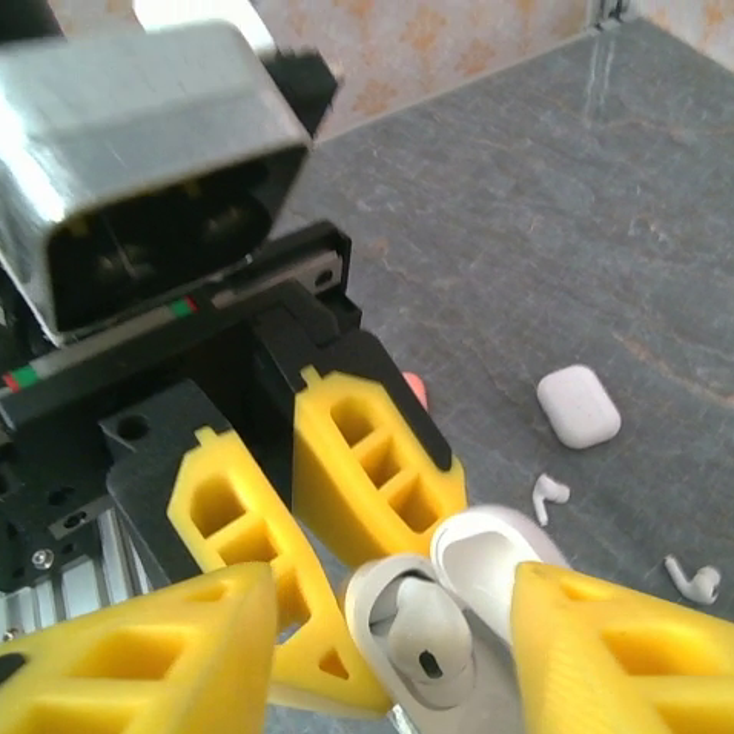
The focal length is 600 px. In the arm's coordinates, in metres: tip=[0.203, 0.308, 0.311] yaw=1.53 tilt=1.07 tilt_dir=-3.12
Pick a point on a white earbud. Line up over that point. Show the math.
White earbud: pixel (699, 590)
Where the gripper would land: (410, 621)
Gap right in the picture ~ 0.145 m
Gap up in the picture ~ 0.067 m
Picture right, in the arm's axes = (cos(yaw), sin(yaw)) = (cos(1.53), sin(1.53)) = (0.041, 0.999)
Picture up, in the arm's axes = (-sin(yaw), cos(yaw)) = (-0.999, 0.041)
Move = gap right * picture right + gap up * picture up = 0.145 * (0.041, 0.999) + 0.067 * (-0.999, 0.041) = (-0.061, 0.148) m
Target = tip + move = (0.203, 0.308) + (-0.061, 0.148) = (0.142, 0.456) m
Length of the move = sqrt((-0.061)**2 + 0.148**2) = 0.160 m
Lined up to begin with (within 0.02 m)? 0.160 >= 0.02, so no
